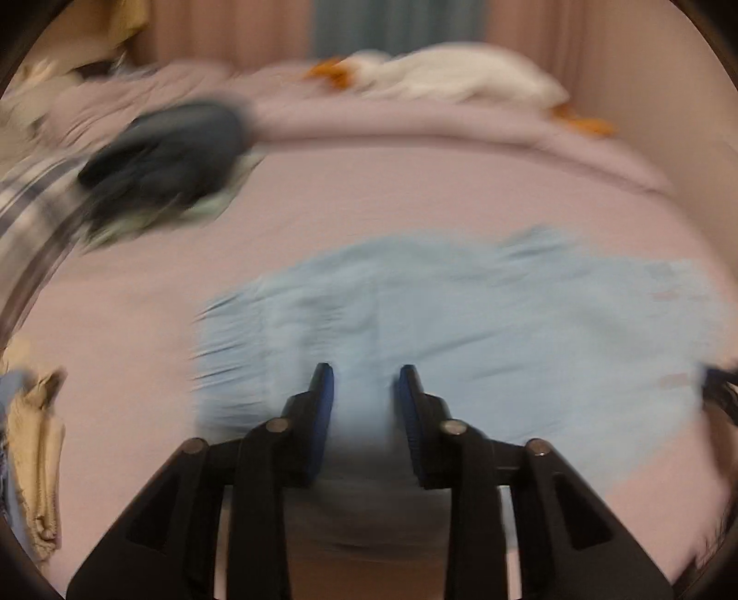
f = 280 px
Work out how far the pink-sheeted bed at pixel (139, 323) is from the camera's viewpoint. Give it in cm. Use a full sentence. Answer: From where the picture was taken, the pink-sheeted bed at pixel (139, 323) is about 15.2 cm away.
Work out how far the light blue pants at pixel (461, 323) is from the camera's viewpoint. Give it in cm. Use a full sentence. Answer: From where the picture was taken, the light blue pants at pixel (461, 323) is about 15.7 cm away.
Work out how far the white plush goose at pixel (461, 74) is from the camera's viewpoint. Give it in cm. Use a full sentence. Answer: From where the picture was taken, the white plush goose at pixel (461, 74) is about 44.8 cm away.
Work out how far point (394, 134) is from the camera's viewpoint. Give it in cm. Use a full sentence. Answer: From where the picture was taken, point (394, 134) is about 35.4 cm away.
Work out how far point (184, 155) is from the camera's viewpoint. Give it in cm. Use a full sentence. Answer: From where the picture was taken, point (184, 155) is about 18.8 cm away.
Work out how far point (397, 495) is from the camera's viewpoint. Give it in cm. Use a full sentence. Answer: From where the picture was taken, point (397, 495) is about 10.0 cm away.
